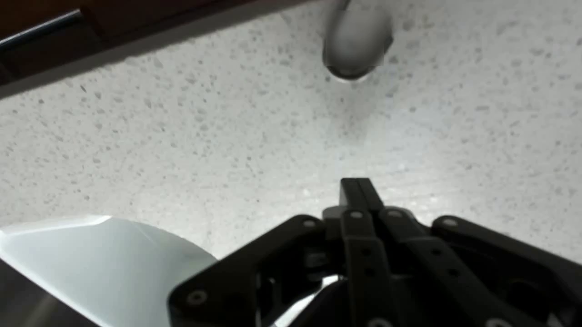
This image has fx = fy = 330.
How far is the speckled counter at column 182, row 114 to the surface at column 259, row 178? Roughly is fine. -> Approximately 6 cm
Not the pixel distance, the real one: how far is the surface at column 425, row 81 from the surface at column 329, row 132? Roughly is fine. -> Approximately 5 cm
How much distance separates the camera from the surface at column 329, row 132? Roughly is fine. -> Approximately 18 cm
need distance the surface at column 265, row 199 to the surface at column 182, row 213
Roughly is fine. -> Approximately 7 cm
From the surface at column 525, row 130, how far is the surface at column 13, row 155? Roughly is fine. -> Approximately 31 cm
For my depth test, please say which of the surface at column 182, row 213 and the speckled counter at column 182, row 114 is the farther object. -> The surface at column 182, row 213
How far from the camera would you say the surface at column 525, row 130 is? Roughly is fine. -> Approximately 16 cm
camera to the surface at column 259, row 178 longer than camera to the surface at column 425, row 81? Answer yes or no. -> Yes
